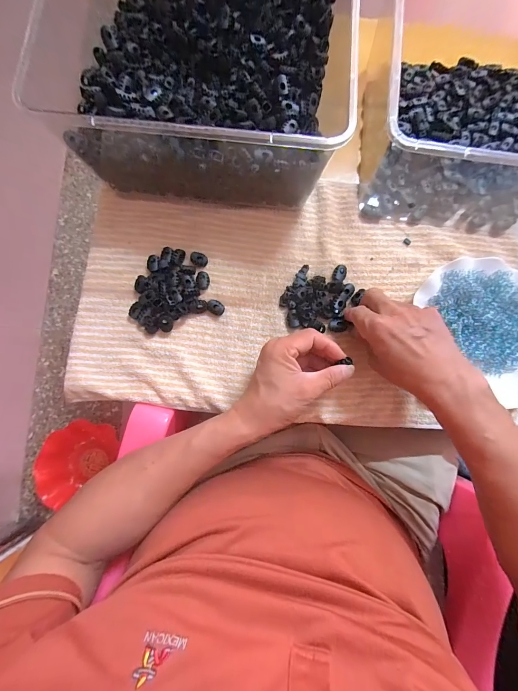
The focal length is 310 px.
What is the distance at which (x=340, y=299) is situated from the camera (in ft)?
1.252

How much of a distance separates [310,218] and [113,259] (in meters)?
0.263

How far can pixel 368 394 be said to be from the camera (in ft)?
1.241

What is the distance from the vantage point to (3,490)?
1328 millimetres

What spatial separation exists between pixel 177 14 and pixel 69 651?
63.1 centimetres

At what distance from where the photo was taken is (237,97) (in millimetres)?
353

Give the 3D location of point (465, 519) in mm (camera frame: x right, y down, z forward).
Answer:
(275, 233, 409)

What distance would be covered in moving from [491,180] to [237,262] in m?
0.361

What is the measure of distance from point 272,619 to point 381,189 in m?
0.468

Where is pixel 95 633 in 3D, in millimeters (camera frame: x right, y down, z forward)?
(-105, 186, 197)

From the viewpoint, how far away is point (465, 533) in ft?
1.327

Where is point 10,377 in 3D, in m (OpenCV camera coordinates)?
(-1.014, 0.131, 1.247)

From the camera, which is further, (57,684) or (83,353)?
(83,353)

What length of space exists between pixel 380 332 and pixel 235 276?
0.193 metres

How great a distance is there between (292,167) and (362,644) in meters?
0.411

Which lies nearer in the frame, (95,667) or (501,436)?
(95,667)

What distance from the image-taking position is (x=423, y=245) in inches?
16.05

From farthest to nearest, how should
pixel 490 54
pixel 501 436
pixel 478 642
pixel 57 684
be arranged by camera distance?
pixel 490 54 → pixel 478 642 → pixel 501 436 → pixel 57 684

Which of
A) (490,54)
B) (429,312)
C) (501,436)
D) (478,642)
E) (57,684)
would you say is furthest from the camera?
(490,54)

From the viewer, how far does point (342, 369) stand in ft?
1.053

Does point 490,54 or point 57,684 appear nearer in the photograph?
point 57,684

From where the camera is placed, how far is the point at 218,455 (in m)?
0.304

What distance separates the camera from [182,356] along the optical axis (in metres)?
0.378
